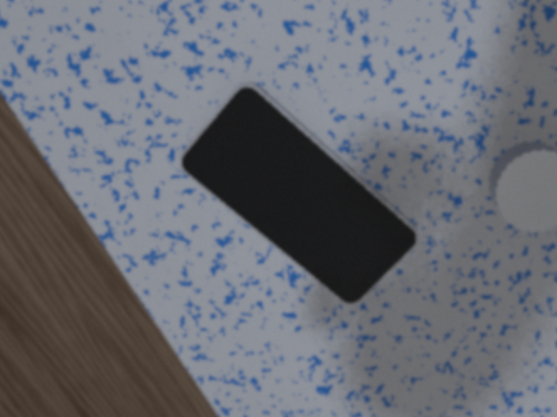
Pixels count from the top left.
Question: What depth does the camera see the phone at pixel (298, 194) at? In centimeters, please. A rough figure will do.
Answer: Its depth is about 42 cm.

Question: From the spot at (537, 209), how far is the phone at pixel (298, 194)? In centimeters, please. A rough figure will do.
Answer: 15 cm

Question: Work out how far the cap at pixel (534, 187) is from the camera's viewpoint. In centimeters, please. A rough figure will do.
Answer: The camera is 38 cm from the cap at pixel (534, 187).

